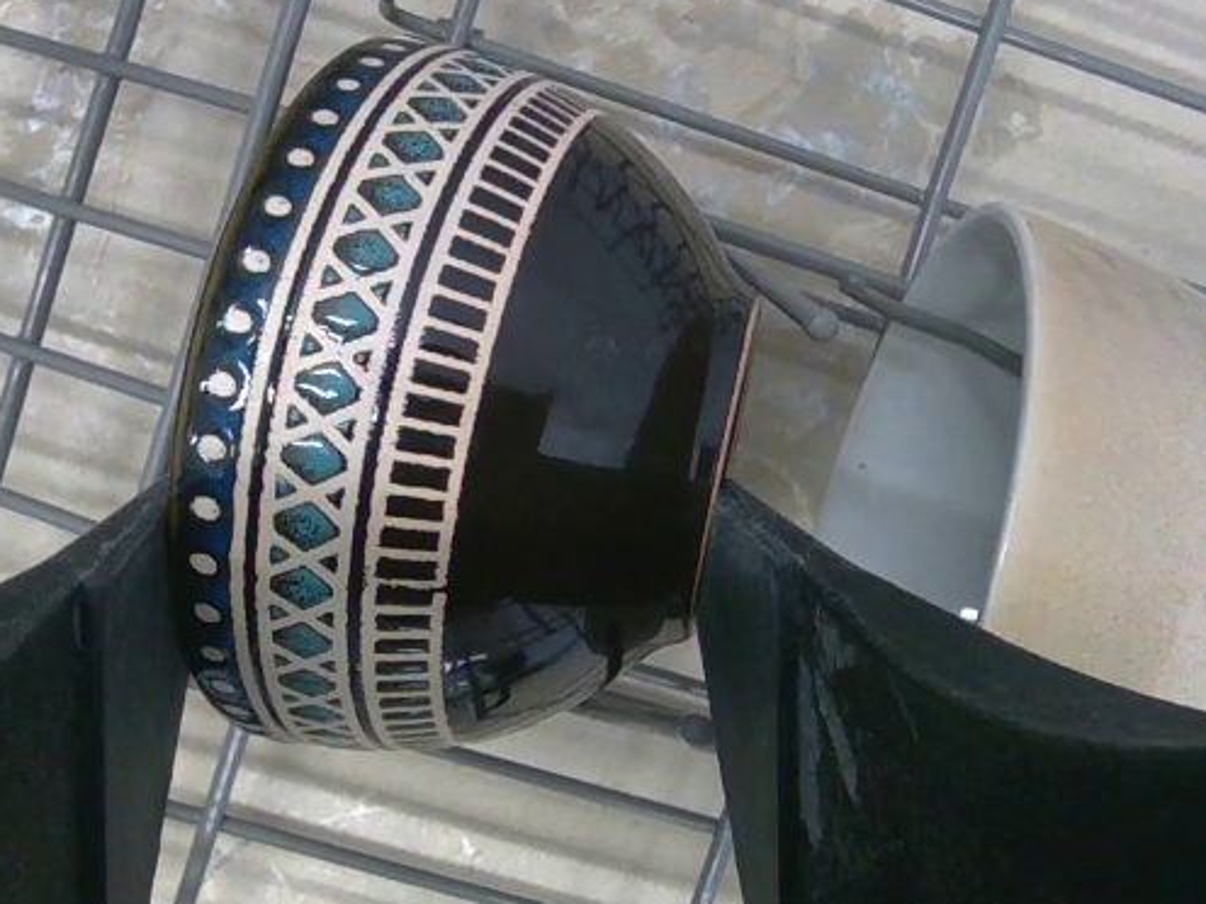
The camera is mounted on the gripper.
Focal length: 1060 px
The real width of the dark patterned bowl at (455, 426) is roughly 6.6 centimeters.
The segment joining the beige bowl at (1161, 472) and the dark patterned bowl at (455, 426) has a length of 8.1 centimeters.
The camera's distance to the beige bowl at (1161, 472) comes out to 12.0 centimeters.
